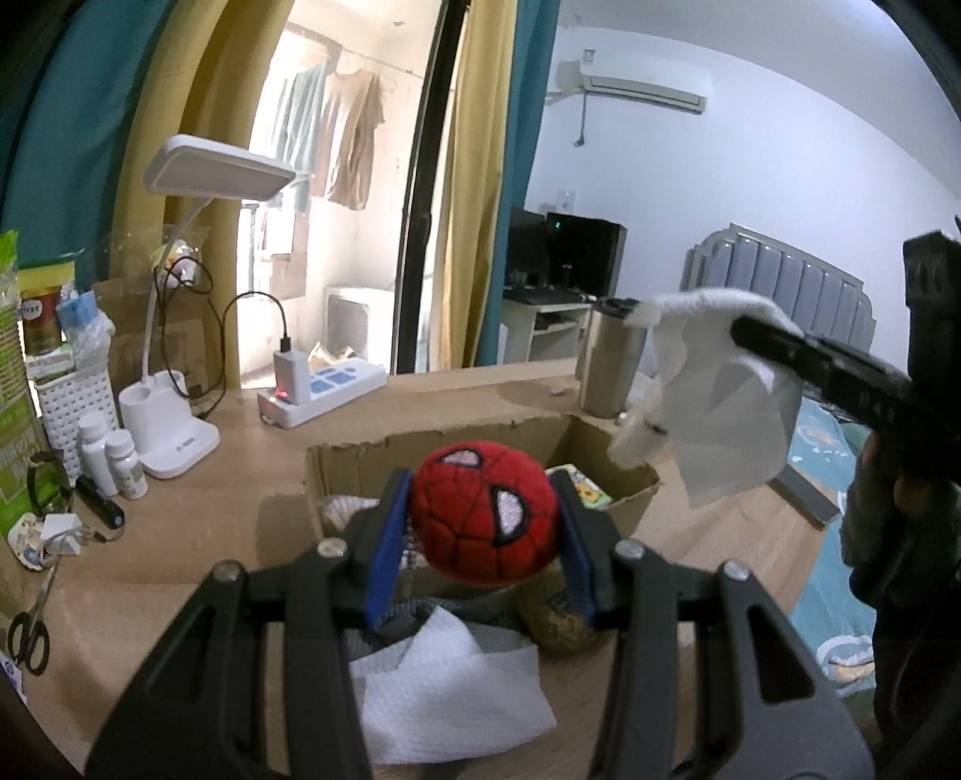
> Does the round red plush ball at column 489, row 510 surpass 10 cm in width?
nope
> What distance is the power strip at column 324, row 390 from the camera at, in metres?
approx. 0.440 m
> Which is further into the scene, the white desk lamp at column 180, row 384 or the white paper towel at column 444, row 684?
the white desk lamp
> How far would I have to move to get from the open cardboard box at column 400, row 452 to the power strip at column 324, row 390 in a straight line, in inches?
approx. 8.1 in
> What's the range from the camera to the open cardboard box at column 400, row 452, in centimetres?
approx. 29.0 cm
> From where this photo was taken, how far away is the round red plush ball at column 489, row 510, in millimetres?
approx. 94 mm
